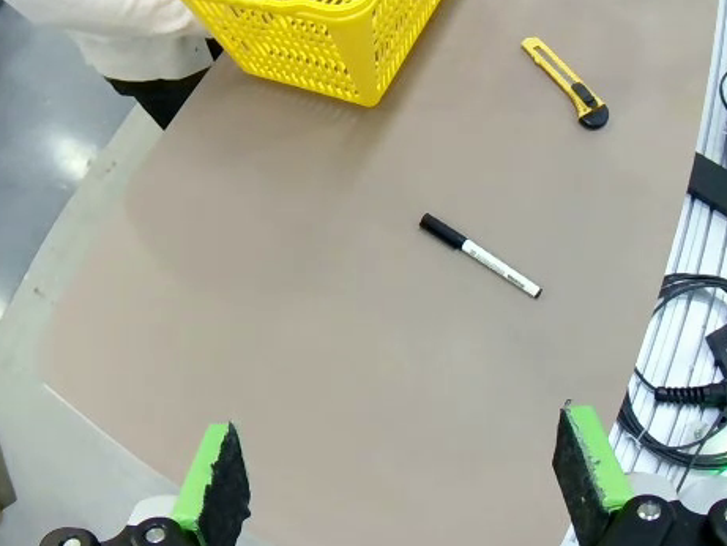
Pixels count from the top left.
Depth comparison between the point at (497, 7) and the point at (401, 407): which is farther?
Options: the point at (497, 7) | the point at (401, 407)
the point at (497, 7)

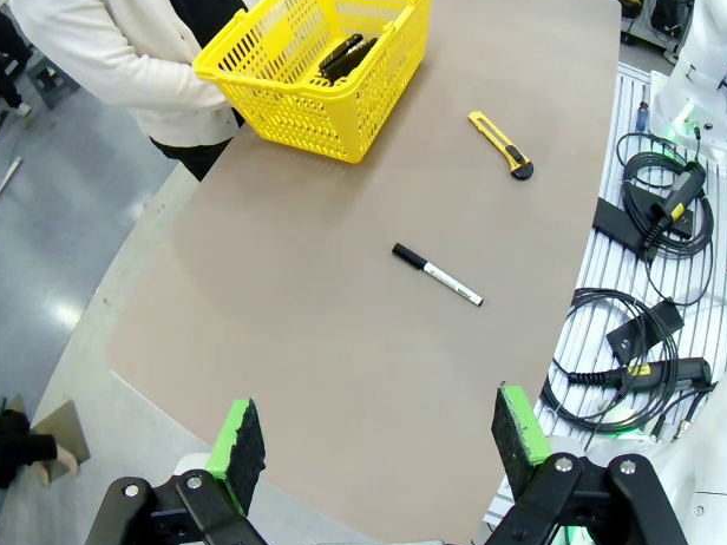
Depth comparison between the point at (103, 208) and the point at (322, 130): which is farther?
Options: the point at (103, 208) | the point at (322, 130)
the point at (103, 208)

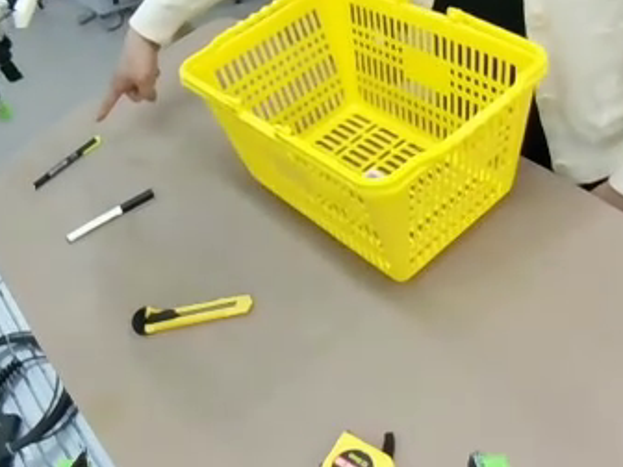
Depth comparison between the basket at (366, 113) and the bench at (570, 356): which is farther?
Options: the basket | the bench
the basket

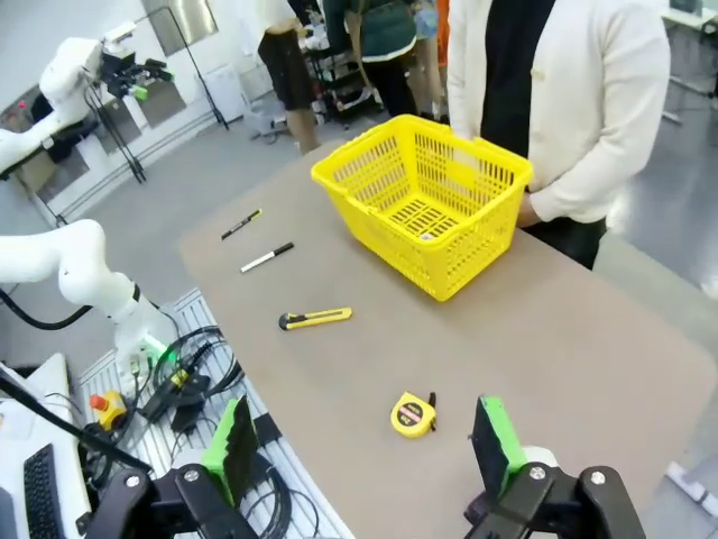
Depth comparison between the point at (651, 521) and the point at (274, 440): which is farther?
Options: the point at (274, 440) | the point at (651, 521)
the point at (274, 440)

